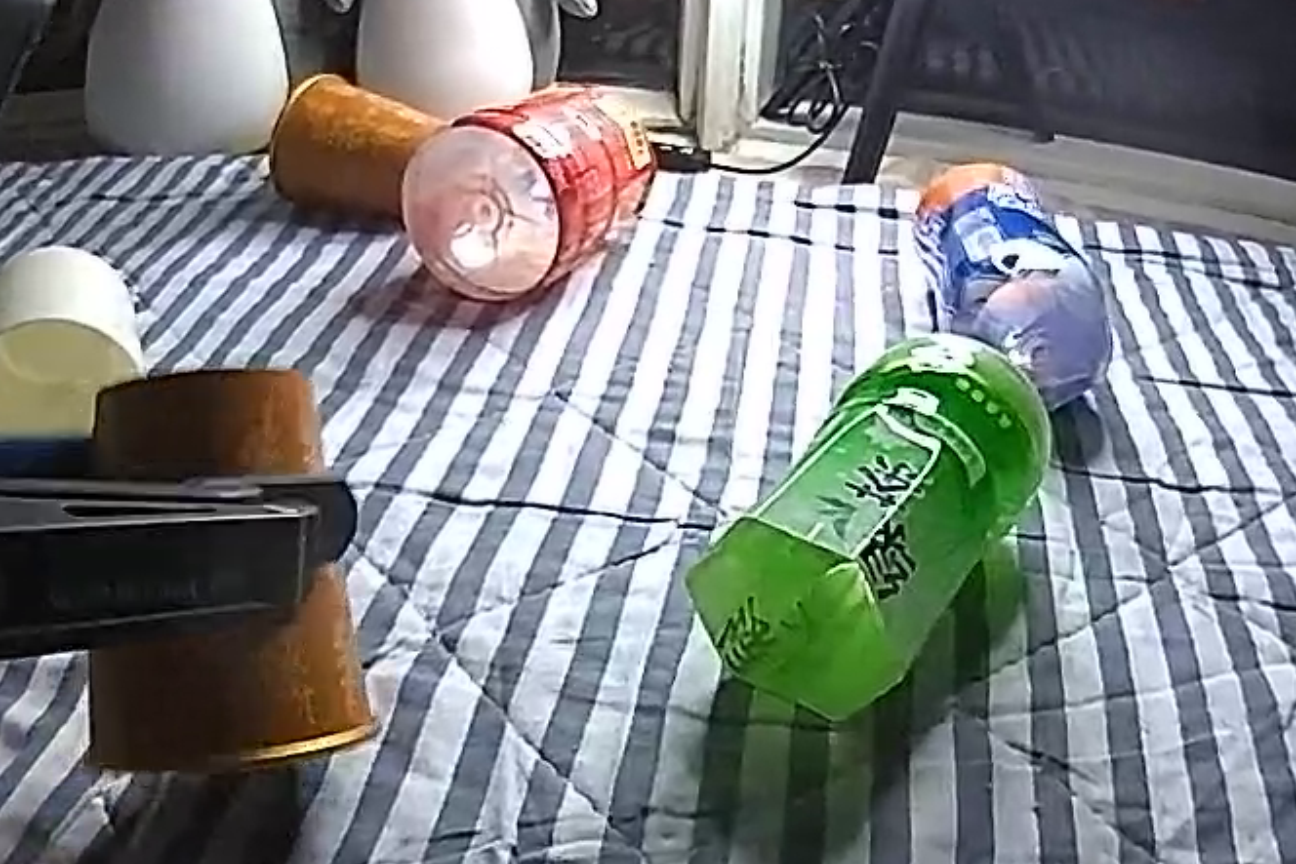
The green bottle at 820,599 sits 29.7 cm from the camera.
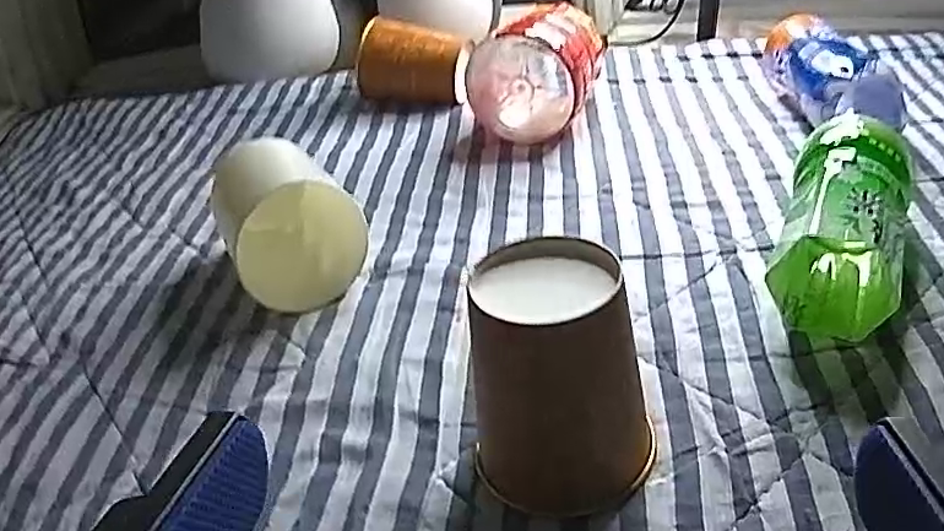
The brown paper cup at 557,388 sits 24.4 cm from the camera.
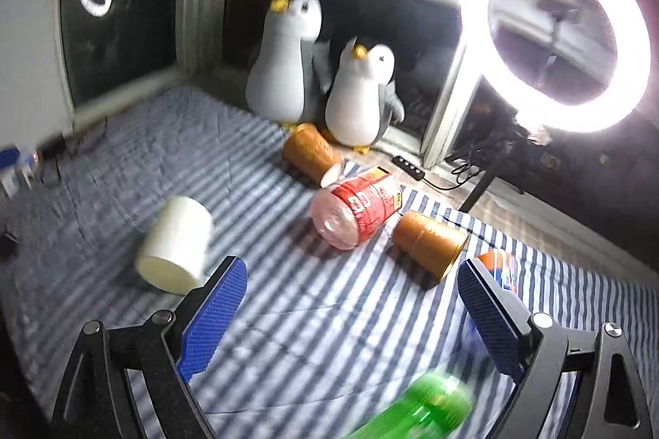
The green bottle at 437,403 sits 17.4 cm from the camera.
